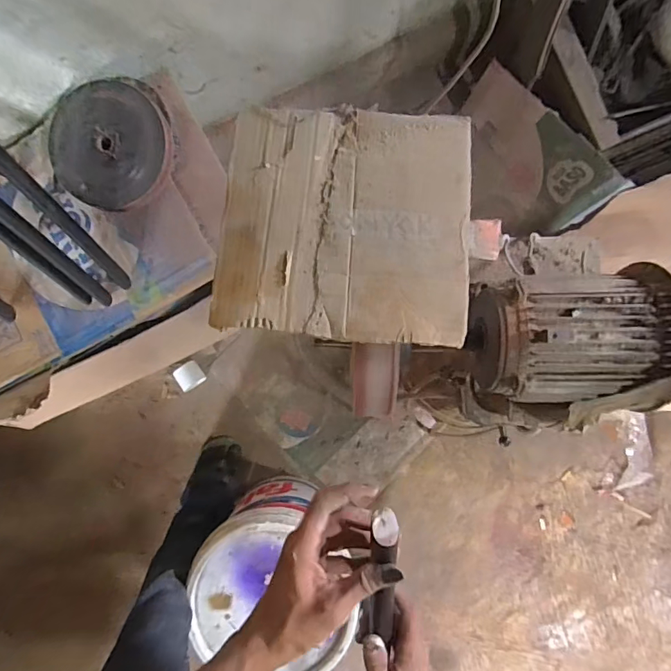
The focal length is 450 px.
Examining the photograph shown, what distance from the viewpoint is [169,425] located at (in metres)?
1.069

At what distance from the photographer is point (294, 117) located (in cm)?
42.3

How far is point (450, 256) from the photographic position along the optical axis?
15.49 inches

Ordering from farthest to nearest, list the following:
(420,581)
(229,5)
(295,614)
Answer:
1. (420,581)
2. (229,5)
3. (295,614)

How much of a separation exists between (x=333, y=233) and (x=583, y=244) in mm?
364

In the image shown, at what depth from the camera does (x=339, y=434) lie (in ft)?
3.741

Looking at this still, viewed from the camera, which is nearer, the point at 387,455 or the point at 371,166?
the point at 371,166

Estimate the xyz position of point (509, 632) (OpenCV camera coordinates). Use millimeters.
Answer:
(445, 769, 1153)

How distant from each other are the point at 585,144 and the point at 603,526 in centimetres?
92.1

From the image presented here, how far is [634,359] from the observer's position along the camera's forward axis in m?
0.437

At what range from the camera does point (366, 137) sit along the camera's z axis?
16.47 inches

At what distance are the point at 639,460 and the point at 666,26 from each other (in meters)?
0.998

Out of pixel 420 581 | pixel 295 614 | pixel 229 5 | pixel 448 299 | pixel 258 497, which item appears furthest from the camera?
pixel 420 581

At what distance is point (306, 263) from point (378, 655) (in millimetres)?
348

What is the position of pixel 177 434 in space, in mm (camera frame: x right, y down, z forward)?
(-386, 244, 1069)

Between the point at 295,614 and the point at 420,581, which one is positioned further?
the point at 420,581

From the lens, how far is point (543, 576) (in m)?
1.156

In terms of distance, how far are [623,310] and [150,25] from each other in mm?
791

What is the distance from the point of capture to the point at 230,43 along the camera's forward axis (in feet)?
2.797

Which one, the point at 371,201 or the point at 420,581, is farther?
the point at 420,581

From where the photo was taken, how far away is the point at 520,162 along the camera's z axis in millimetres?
1134

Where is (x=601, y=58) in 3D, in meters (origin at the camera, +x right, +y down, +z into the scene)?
(0.602, -0.629, 1.097)

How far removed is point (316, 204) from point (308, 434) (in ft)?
2.718
